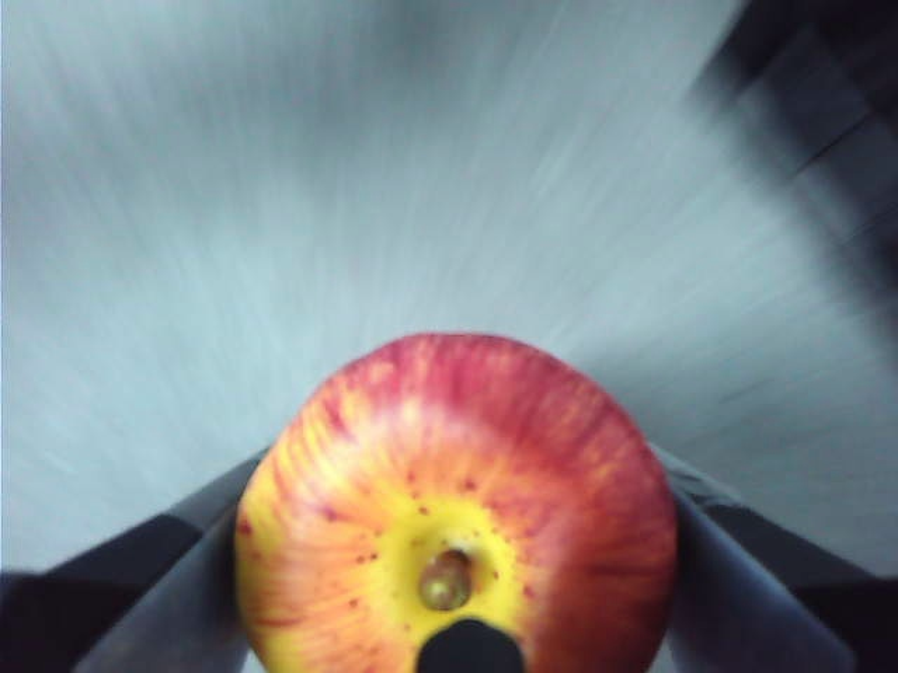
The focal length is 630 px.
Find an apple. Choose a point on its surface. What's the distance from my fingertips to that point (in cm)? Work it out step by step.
Where the fingertips would meet: at (459, 456), depth ≈ 13.4 cm
Apple: at (456, 480), depth ≈ 8.3 cm
Ahead = object depth - fingertip depth = 8.3 - 13.4 = -5.1 cm
Right of the fingertips ≈ 0.0 cm
Down from the fingertips ≈ -0.7 cm
Total distance = sqrt(ahead^2 + right^2 + down^2) = sqrt((-5.1)^2 + 0.0^2 + (-0.7)^2) = 5.1 cm
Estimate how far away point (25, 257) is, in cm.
22.7
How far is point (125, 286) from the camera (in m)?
0.224
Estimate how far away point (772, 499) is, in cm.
20.5
